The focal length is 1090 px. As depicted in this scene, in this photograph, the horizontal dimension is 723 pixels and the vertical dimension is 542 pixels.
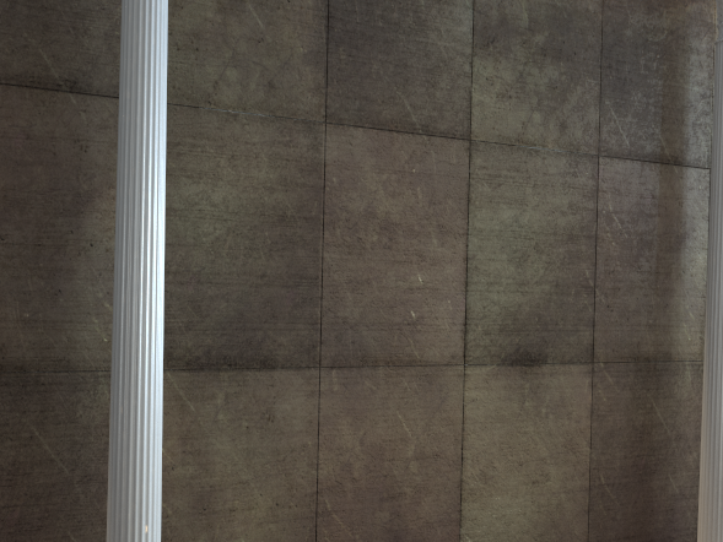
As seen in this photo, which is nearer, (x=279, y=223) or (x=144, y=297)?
(x=144, y=297)

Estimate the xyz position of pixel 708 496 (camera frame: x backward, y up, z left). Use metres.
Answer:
(-5.24, -1.11, -1.72)

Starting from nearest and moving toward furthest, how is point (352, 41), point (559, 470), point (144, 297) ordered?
point (144, 297)
point (352, 41)
point (559, 470)

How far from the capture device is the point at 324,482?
449cm

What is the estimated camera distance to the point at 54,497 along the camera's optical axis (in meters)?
3.97

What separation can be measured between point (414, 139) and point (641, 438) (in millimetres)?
1939

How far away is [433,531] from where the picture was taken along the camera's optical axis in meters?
4.75

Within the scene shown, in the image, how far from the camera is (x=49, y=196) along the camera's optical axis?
3.97 metres

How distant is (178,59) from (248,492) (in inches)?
66.8

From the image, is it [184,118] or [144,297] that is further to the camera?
[184,118]

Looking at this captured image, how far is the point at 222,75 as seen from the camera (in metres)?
4.29

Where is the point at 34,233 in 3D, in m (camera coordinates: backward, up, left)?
(-3.95, 0.13, 1.15)

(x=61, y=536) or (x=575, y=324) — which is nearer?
(x=61, y=536)

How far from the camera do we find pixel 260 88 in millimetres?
4365

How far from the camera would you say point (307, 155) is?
4.46 m

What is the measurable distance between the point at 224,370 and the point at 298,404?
1.16ft

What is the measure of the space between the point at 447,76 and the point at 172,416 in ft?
6.18

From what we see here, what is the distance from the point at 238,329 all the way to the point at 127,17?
4.05 ft

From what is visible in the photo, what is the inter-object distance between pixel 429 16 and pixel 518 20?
0.49 meters

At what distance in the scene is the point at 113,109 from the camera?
409 cm

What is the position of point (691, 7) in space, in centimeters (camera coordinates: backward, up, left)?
(-552, 135, -169)

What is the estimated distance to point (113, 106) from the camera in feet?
13.4

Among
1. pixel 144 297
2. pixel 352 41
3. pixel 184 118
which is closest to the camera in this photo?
pixel 144 297
